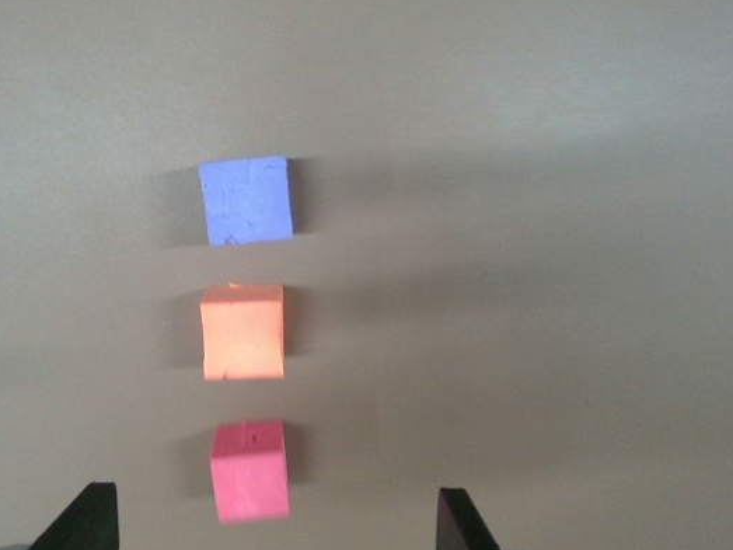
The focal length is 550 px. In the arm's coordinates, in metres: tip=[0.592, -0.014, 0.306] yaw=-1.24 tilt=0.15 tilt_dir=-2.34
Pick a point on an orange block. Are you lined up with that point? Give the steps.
Orange block: at (241, 314)
Going straight down, the gripper lands at: (275, 319)
Error right in the picture ≈ -0.025 m
Error up in the picture ≈ 0.004 m
Picture right, in the arm's axes = (cos(yaw), sin(yaw)) = (cos(-1.24), sin(-1.24)) = (0.325, -0.946)
Picture up, in the arm's axes = (-sin(yaw), cos(yaw)) = (0.946, 0.325)
Move = error right × picture right + error up × picture up = -0.025 × (0.325, -0.946) + 0.004 × (0.946, 0.325) = (-0.004, 0.025) m
New position = tip + move = (0.592, -0.014) + (-0.004, 0.025) = (0.588, 0.011) m
Distance to move = √((-0.004)² + 0.025²) = 0.025 m
Lined up (within 0.02 m)? 0.025 ≥ 0.02, so no
